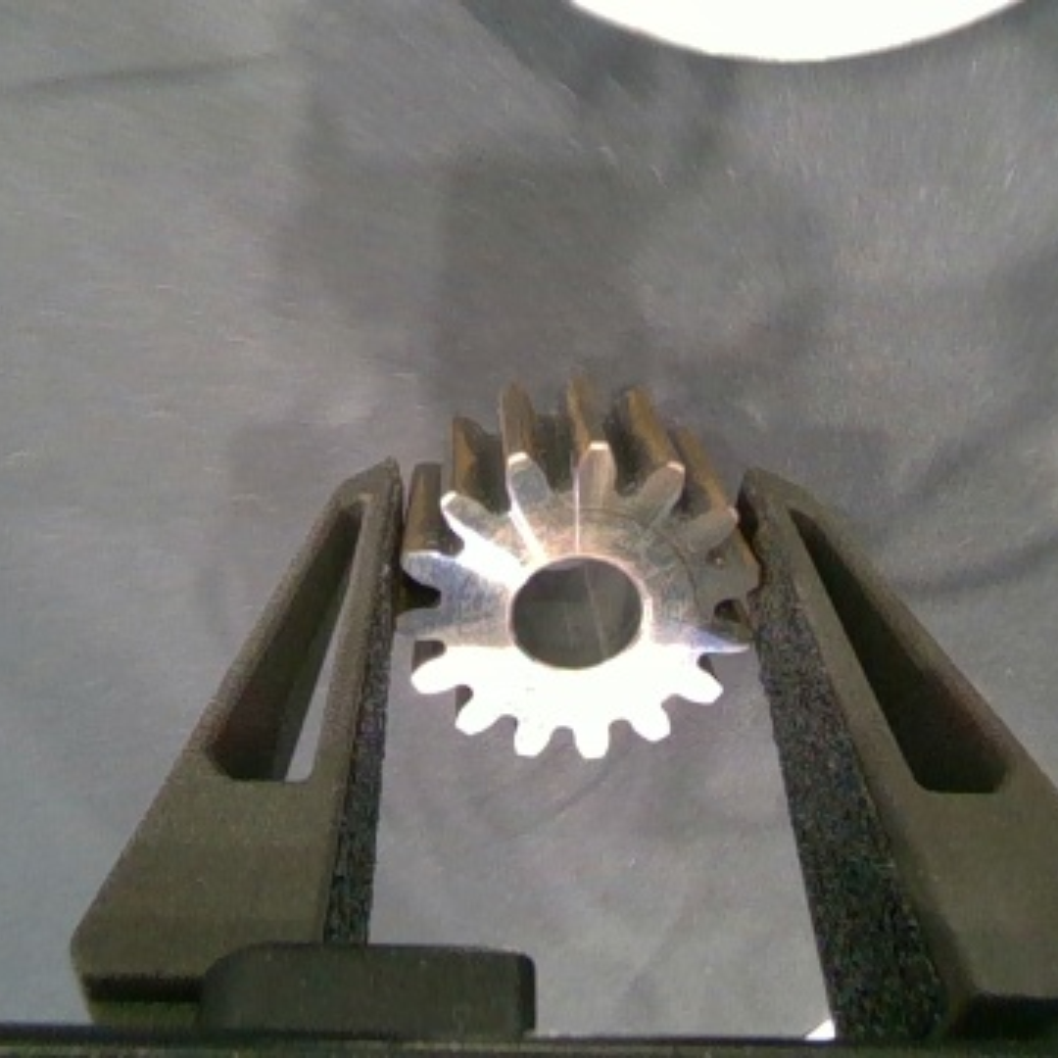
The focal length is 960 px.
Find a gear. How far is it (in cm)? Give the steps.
Position in the image: (577, 545)
Edges: (573, 738), (586, 383)
Size in the image = sqrt((586 - 573)^2 + (738 - 383)^2) = 355 px
Real size ≈ 4.5 cm
Distance from the camera = focal length * real size / size in the image = 960 * 4.5 / 355 = 12.2 cm
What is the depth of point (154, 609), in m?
0.168
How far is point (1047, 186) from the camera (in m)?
0.144
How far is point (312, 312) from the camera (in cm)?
14.7
